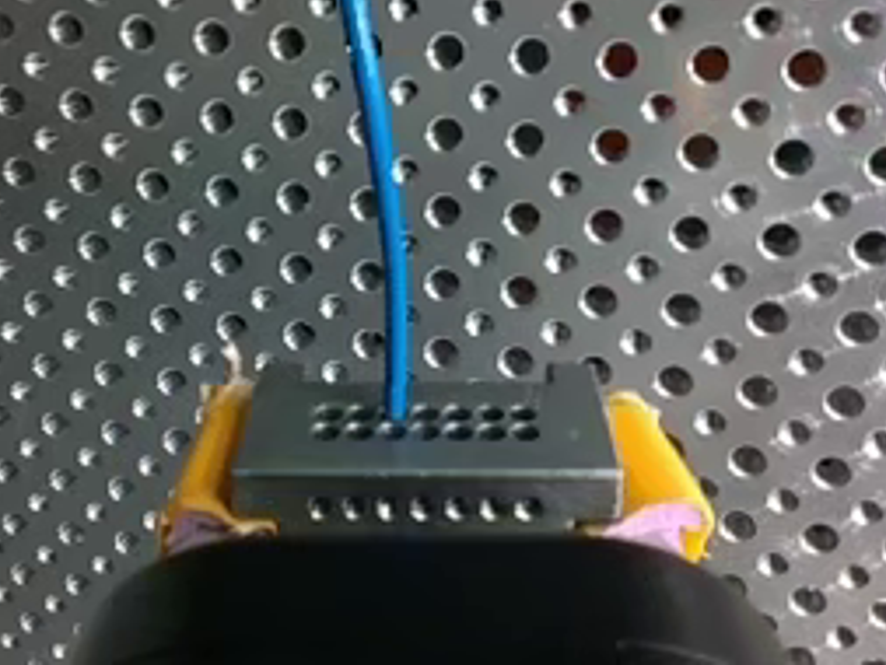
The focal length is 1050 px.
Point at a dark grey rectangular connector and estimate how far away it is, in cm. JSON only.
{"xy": [495, 463], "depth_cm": 10.9}
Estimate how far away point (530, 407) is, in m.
0.118
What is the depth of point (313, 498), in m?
0.110
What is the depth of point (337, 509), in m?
0.110
